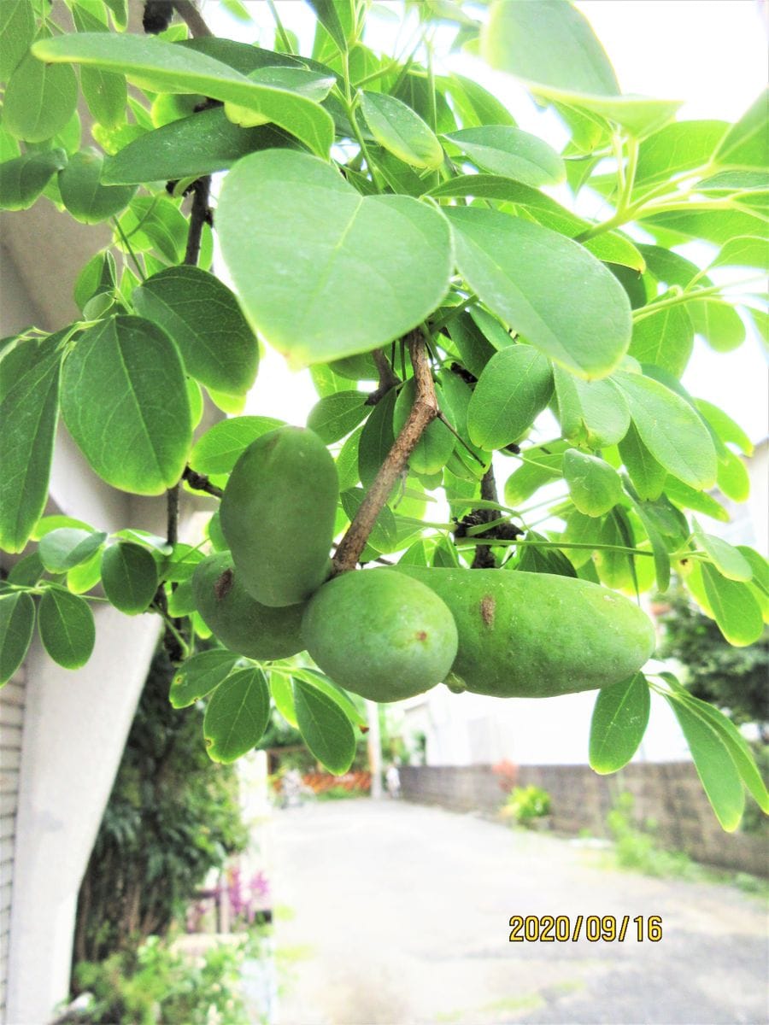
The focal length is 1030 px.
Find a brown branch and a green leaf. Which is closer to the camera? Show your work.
Brown branch: pixel (390, 460), depth ~ 26.5 cm
Green leaf: pixel (193, 79), depth ~ 23.6 cm
Depths: 23.6 < 26.5
Answer: green leaf
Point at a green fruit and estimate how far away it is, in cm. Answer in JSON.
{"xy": [538, 630], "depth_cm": 28.8}
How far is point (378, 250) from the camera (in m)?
0.22
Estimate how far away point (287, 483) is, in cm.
27.0
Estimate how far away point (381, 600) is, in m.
0.26
